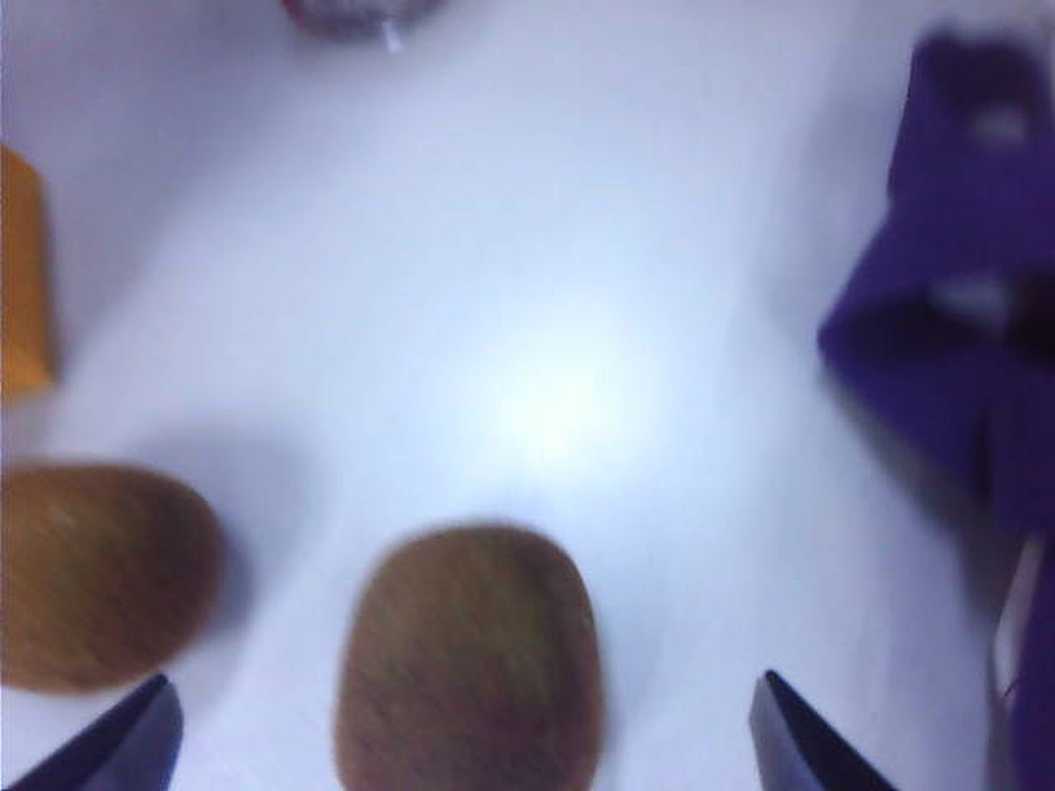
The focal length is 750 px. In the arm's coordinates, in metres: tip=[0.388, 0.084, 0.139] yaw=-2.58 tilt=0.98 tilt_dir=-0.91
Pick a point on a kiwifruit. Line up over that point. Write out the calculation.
Kiwifruit: pixel (470, 688)
Where the gripper would land: (535, 702)
Offset right in the picture ≈ -0.013 m
Offset up in the picture ≈ 0.002 m
Picture right, in the arm's axes = (cos(yaw), sin(yaw)) = (cos(-2.58), sin(-2.58)) = (-0.846, -0.533)
Picture up, in the arm's axes = (-sin(yaw), cos(yaw)) = (0.533, -0.846)
Move = offset right × picture right + offset up × picture up = -0.013 × (-0.846, -0.533) + 0.002 × (0.533, -0.846) = (0.012, 0.005) m
Goal = tip + move = (0.388, 0.084) + (0.012, 0.005) = (0.400, 0.089) m
Distance to move = √(0.012² + 0.005²) = 0.013 m
Lined up before moving (within 0.02 m)? 0.013 < 0.02, so yes
